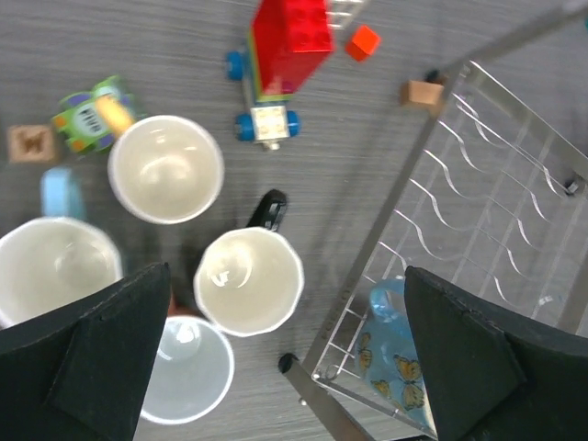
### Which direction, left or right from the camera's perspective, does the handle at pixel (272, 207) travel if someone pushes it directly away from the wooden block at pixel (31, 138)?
Right

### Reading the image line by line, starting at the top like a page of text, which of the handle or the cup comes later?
The cup

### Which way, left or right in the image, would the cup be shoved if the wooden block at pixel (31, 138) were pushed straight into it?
Right

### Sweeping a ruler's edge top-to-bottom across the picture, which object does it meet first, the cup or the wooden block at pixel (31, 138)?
The wooden block

